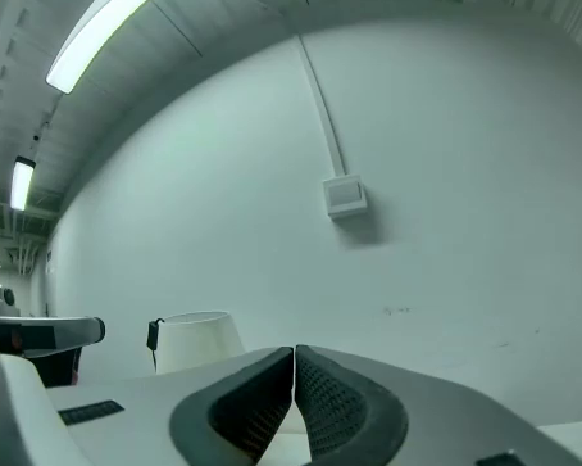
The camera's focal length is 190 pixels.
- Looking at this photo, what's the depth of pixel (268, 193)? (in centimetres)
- 53.3 cm from the camera.
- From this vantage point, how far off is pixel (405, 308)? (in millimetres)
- The depth is 354 mm.
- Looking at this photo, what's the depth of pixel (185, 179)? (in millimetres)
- The depth is 680 mm.
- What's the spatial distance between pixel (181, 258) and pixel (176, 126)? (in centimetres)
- 66.3 cm or so.
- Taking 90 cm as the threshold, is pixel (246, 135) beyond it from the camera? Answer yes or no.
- No
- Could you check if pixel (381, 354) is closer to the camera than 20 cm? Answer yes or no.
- No
